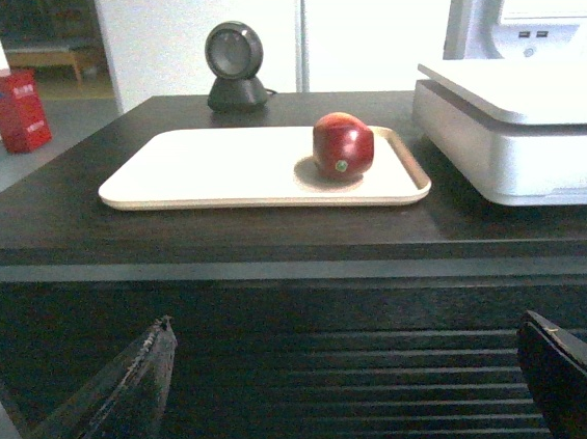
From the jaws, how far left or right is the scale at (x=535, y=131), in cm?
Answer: right 16.1 centimetres
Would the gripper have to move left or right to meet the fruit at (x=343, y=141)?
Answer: right
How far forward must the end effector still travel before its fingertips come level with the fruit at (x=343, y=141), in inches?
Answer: around 11.7 inches
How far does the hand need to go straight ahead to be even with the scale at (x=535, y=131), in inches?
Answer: around 9.0 inches
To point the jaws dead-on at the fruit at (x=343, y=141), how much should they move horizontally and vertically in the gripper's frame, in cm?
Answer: right 2.6 centimetres, down 4.2 centimetres
